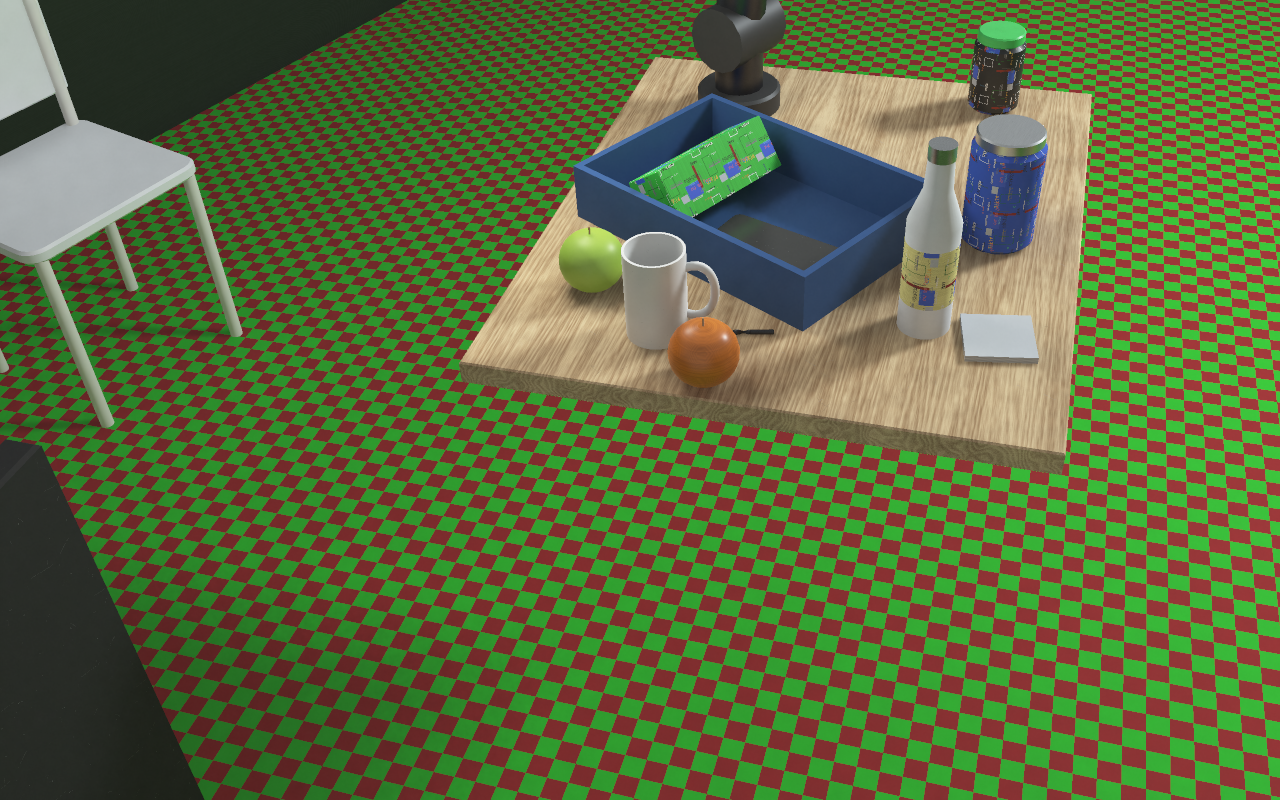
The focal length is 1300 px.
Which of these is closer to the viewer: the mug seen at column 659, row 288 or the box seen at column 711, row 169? The mug.
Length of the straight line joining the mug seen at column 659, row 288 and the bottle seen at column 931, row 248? 29 cm.
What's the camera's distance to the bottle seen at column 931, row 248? 139 cm.
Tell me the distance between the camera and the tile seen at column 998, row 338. 145 cm.
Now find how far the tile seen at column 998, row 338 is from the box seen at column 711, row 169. 42 cm.
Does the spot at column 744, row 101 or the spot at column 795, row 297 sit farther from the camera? The spot at column 744, row 101.
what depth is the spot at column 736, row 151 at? 166 cm.
